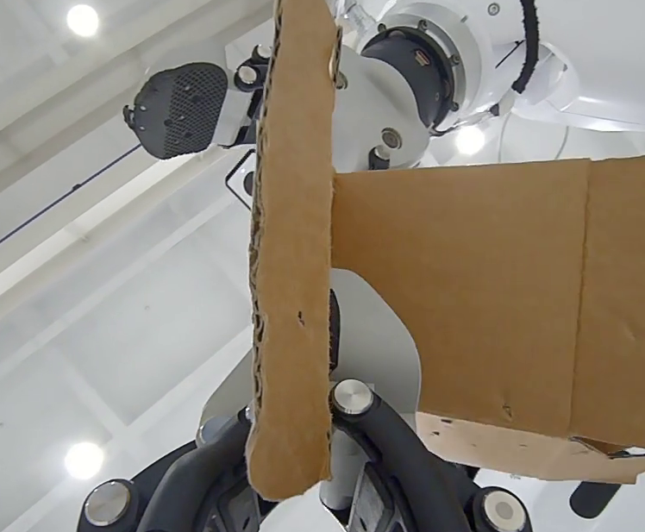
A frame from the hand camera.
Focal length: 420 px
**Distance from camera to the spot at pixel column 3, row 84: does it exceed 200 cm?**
Yes.

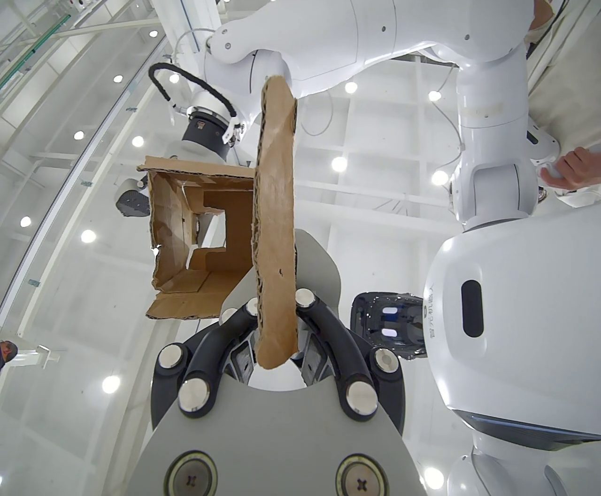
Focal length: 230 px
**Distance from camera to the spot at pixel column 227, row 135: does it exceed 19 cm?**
Yes.

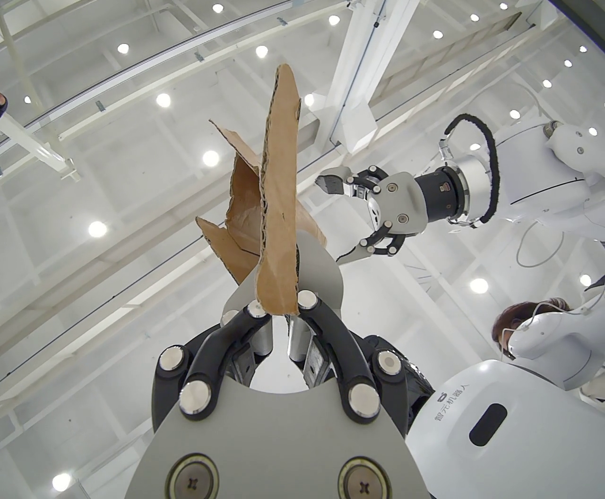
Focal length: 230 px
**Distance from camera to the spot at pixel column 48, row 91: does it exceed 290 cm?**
Yes.

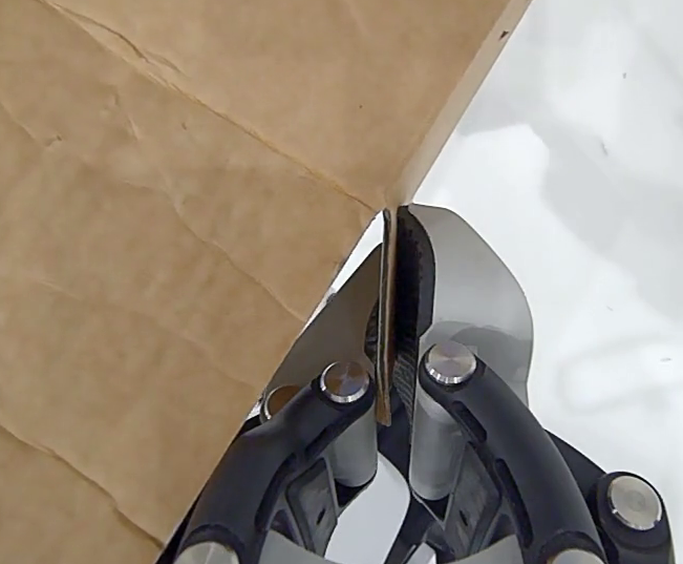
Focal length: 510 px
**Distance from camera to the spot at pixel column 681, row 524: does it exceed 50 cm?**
No.

